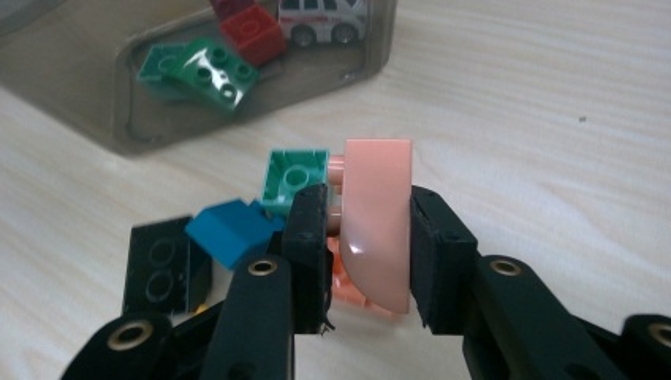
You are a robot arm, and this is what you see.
Depth reading at the pink curved toy brick at x=379, y=220 (inches)?
=> The scene depth at the pink curved toy brick at x=379, y=220 is 4.1 inches.
So how far away from us is point x=380, y=29 in this picture (inches)?
=> The distance between the lens and point x=380, y=29 is 7.5 inches.
Let me know the depth of point x=481, y=163. (Unit: inches)
=> The depth of point x=481, y=163 is 7.4 inches.
Which is closest to the camera between point x=598, y=250 and point x=140, y=48?
=> In the comparison between point x=598, y=250 and point x=140, y=48, the closer to the camera is point x=598, y=250.
Range to point x=337, y=298 (inches)?
=> Measured from the camera, point x=337, y=298 is 6.5 inches away.
Is the gap between the camera and point x=287, y=54 smaller than 20 inches?
=> yes
Where along the depth axis is point x=473, y=79, counting from the camera (inches)?
=> Along the camera's viewing axis, point x=473, y=79 is 8.5 inches out.
